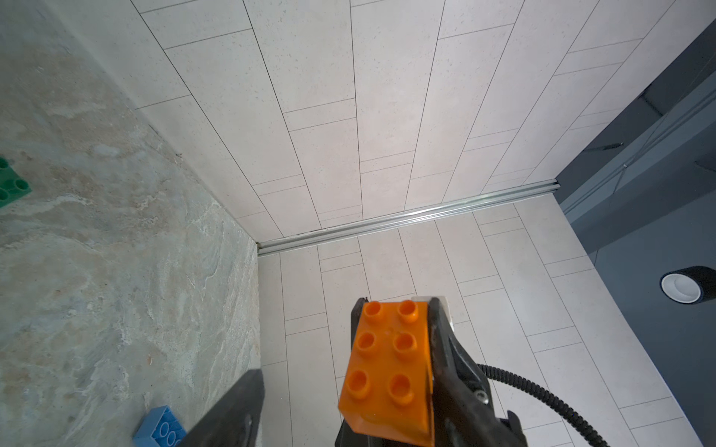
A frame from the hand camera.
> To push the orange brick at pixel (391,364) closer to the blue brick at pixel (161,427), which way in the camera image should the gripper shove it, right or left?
left
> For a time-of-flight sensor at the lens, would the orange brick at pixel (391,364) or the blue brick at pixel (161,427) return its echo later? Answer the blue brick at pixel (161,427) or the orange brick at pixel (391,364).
the blue brick
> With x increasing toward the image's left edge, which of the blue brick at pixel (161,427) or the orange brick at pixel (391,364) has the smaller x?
the orange brick
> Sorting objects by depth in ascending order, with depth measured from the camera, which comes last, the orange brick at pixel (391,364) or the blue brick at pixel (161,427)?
the blue brick
